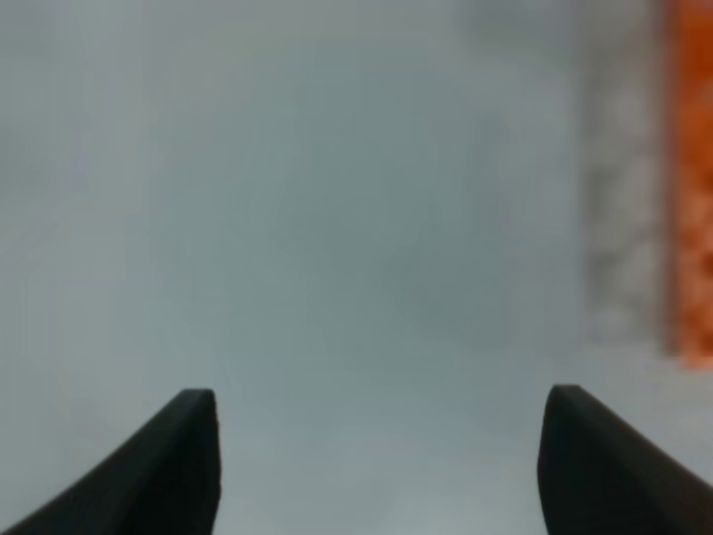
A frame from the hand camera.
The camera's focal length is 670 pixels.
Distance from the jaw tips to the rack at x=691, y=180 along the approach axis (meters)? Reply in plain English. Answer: Moving straight along its axis, the tool tip reaches the level of the rack at x=691, y=180 after 0.182 meters.
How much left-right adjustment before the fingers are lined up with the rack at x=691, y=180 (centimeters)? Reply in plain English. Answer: Relative to the jaws, the side-to-side position of the rack at x=691, y=180 is 13.8 centimeters to the right.
